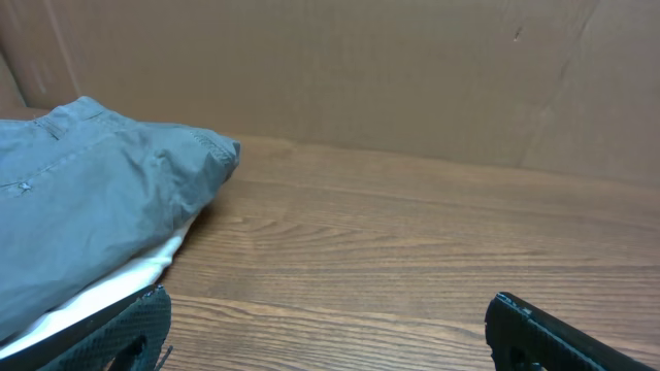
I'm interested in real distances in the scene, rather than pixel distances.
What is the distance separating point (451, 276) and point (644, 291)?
0.226 meters

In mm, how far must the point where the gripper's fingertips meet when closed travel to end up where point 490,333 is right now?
47

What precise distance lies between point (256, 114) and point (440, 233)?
1.221 feet

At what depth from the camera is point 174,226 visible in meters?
0.304

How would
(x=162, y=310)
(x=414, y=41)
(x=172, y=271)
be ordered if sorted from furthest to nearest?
(x=414, y=41)
(x=172, y=271)
(x=162, y=310)

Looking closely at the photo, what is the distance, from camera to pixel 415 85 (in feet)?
1.832

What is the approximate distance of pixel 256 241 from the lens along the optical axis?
1.201 feet

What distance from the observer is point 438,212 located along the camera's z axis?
464mm

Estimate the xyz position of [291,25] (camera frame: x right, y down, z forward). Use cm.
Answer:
(-6.2, -25.1, 51.8)

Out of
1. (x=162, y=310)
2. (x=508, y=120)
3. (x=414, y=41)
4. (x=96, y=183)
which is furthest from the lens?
(x=508, y=120)

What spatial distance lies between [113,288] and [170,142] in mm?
137

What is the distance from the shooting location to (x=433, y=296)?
0.328 metres

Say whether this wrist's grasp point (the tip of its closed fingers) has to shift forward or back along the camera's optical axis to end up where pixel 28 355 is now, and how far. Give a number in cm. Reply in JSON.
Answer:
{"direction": "back", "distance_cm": 3.8}

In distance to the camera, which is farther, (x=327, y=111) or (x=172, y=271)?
(x=327, y=111)

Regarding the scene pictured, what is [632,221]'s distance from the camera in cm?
50.9

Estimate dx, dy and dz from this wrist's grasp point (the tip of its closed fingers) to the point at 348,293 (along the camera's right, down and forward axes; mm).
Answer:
(17, 68, 223)

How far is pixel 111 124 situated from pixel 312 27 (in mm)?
316

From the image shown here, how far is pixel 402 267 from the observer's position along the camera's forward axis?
1.178 ft

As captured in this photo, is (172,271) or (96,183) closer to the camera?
(96,183)

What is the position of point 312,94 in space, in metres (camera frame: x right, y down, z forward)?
(-0.031, -0.158, 0.573)

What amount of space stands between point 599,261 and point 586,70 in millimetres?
321

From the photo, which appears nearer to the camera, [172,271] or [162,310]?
[162,310]

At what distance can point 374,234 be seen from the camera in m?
0.404

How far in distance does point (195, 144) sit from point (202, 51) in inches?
11.59

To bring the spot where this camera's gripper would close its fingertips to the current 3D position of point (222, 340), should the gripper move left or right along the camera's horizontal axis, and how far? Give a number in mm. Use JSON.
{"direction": "left", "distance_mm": 84}

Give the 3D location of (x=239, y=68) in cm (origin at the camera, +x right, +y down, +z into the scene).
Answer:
(-15.1, -19.6, 55.4)

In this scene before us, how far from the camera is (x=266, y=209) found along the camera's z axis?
1.372 feet
